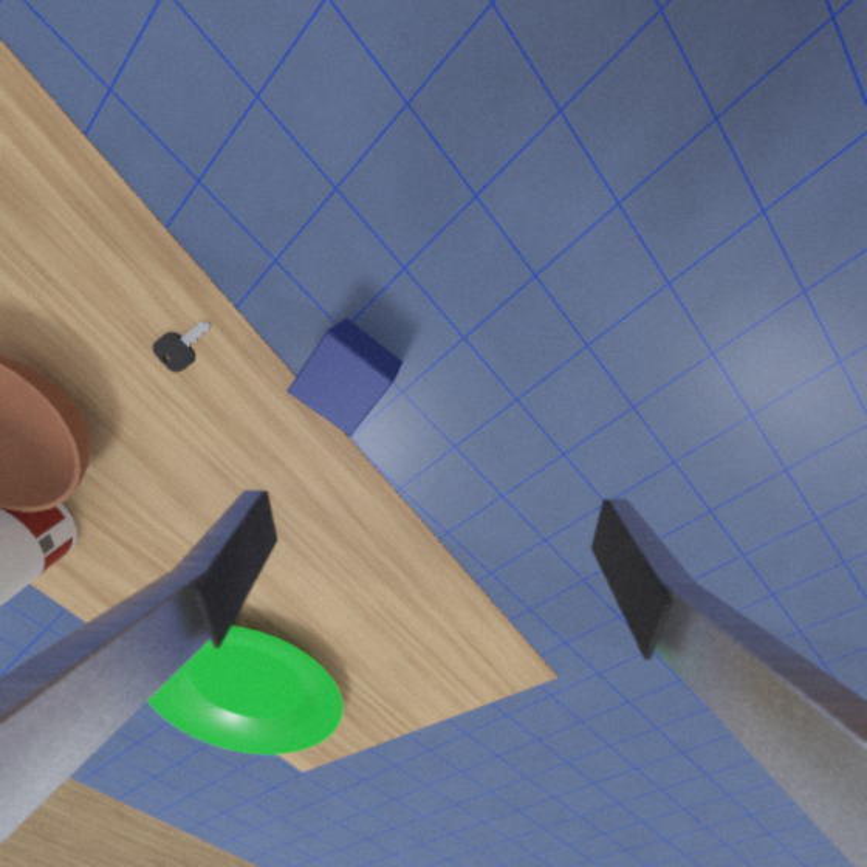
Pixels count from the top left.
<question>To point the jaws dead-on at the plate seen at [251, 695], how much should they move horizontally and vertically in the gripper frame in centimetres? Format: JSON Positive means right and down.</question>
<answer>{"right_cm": -17.2, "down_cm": 31.4}</answer>
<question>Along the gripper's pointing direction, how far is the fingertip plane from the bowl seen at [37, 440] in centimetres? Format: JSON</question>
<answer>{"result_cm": 14.3}</answer>
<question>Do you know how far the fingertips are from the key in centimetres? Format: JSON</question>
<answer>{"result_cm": 20.7}</answer>
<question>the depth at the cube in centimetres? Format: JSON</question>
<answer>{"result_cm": 19.4}</answer>
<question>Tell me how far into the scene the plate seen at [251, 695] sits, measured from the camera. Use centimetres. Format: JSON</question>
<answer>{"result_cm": 36.7}</answer>
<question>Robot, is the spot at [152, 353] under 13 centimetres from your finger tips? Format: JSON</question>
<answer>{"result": false}</answer>
